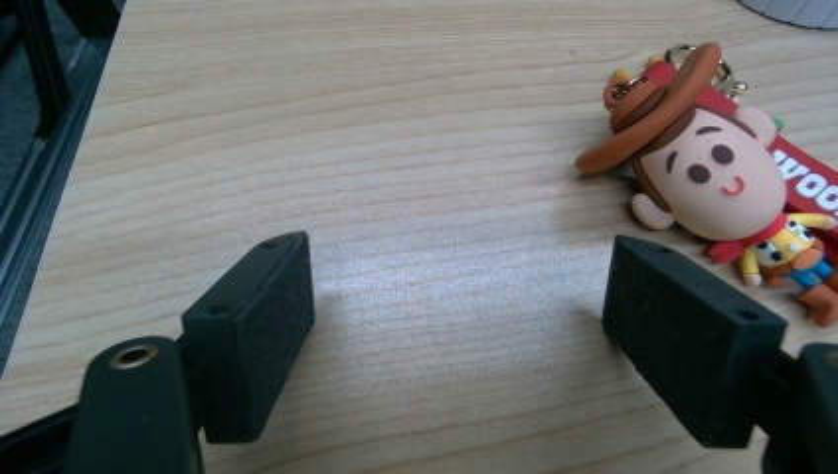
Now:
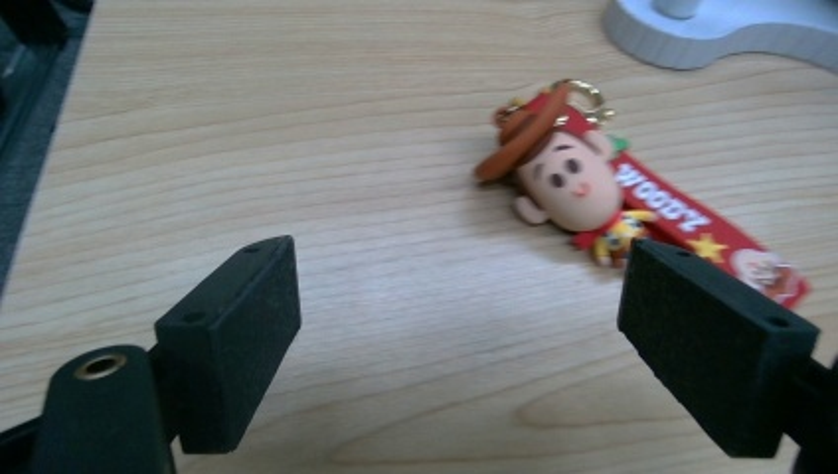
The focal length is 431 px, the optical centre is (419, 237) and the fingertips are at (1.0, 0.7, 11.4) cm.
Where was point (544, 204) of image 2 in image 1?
[673, 204]
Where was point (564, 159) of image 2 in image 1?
[709, 145]
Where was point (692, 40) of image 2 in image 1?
out of view
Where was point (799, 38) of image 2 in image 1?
out of view
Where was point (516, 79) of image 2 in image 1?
[617, 48]
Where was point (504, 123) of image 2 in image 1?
[619, 100]
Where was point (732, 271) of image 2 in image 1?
out of view
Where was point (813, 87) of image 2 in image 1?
out of view
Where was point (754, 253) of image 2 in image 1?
out of view
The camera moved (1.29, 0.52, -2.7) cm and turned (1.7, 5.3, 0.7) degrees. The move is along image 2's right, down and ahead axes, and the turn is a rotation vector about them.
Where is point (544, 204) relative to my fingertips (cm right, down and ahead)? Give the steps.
In image 1: (673, 204)
Lens distortion: small
Without the rotation = (673, 204) rotated by (-1.7, -5.3, -0.7) degrees = (621, 215)
Shift in x = 621 - 544 = 77 px
Pixels from centre = 621 - 419 = 202 px
Depth = (focal length * move right - pixels from centre * move ahead) / shift = (431 * 1.29 - 202 * (-2.7)) / 77 = (555.99 - (-545.4)) / 77 = 1101.39 / 77 = 14.3 cm
Right of the camera = (x - centre x) * depth / focal length = (544 - 419) * 14.3 / 431 = 4.1 cm
Down from the camera = (y - centre y) * depth / focal length = (204 - 237) * 14.3 / 431 = -1.1 cm
Offset = (right, down, depth) - fingertips = (4.1, -1.1, 14.3) - (1.0, 0.7, 11.4) = (3.1, -1.8, 2.9) cm
Between the fingers? no
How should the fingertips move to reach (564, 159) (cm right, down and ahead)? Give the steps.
In image 1: (709, 145)
Lens distortion: small
Without the rotation = (709, 145) rotated by (-1.7, -5.3, -0.7) degrees = (652, 160)
Shift in x = 652 - 564 = 88 px
Pixels from centre = 652 - 419 = 233 px
Depth = (focal length * move right - pixels from centre * move ahead) / shift = (431 * 1.29 - 233 * (-2.7)) / 88 = (555.99 - (-629.1)) / 88 = 1185.09 / 88 = 13.5 cm
Right of the camera = (x - centre x) * depth / focal length = (564 - 419) * 13.5 / 431 = 4.5 cm
Down from the camera = (y - centre y) * depth / focal length = (159 - 237) * 13.5 / 431 = -2.4 cm
Offset = (right, down, depth) - fingertips = (4.5, -2.4, 13.5) - (1.0, 0.7, 11.4) = (3.5, -3.1, 2.1) cm
Between the fingers? no
